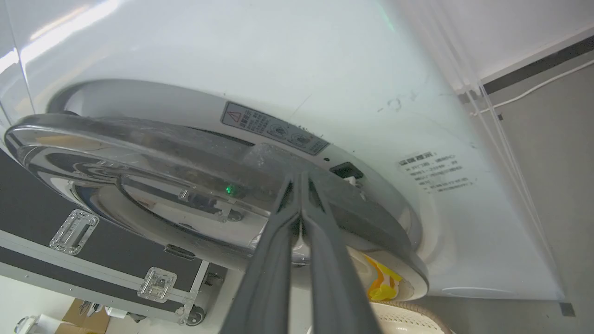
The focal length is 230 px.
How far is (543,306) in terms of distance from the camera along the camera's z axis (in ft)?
1.15

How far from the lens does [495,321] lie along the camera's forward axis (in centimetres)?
38.1

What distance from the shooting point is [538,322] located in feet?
1.13
